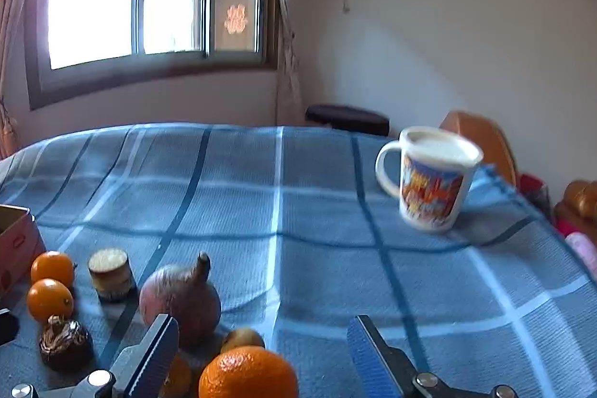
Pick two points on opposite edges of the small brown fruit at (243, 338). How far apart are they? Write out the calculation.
Real size ~ 2.1 cm
Edge pixels: (223, 341), (261, 336)
Apparent size = sqrt((261 - 223)**2 + (341 - 336)**2) = 38 px
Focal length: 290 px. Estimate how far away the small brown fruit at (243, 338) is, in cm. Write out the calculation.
Distance from the camera = focal length * real size / apparent size = 290 * 2.1 / 38 = 16.0 cm
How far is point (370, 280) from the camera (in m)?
0.23
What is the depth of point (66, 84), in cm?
92.5
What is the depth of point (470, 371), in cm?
14.7
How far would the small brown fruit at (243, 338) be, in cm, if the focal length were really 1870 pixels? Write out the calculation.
Distance from the camera = focal length * real size / apparent size = 1870 * 2.1 / 38 = 103.3 cm
